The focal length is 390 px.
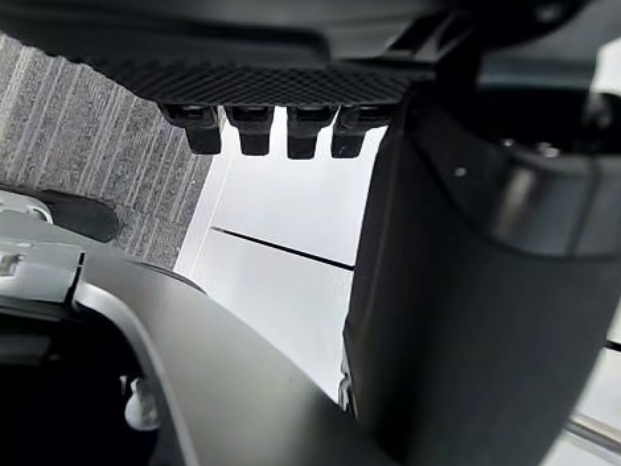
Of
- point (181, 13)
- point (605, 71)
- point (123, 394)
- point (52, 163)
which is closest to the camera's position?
point (181, 13)

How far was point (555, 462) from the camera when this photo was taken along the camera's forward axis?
0.15 meters

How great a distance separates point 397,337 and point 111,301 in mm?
51

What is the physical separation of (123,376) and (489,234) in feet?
0.21

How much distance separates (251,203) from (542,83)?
1.447 ft

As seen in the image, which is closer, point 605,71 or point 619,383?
point 619,383

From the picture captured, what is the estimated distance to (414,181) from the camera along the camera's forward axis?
0.05 metres

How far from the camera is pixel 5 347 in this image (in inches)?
2.70

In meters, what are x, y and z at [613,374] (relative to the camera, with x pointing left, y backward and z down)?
(-0.109, -0.150, 0.051)

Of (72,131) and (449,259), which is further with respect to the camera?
(72,131)

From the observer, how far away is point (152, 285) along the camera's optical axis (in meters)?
0.08

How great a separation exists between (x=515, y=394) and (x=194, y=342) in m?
0.05

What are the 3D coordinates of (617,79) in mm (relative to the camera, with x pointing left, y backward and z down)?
(-135, -179, -68)

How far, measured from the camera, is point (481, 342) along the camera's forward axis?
2.08 inches

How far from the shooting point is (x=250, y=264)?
17.05 inches

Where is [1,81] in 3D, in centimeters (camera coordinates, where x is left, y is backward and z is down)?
(40.6, -48.9, -20.0)

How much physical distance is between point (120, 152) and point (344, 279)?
0.44 metres

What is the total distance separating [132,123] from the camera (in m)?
0.58

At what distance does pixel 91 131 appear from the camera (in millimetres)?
551

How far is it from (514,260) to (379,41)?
3.2cm

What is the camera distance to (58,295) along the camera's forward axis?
7.7cm

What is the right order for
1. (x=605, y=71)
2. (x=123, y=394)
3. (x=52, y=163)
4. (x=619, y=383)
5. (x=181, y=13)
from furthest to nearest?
(x=52, y=163), (x=605, y=71), (x=619, y=383), (x=123, y=394), (x=181, y=13)

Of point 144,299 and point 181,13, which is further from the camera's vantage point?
point 144,299
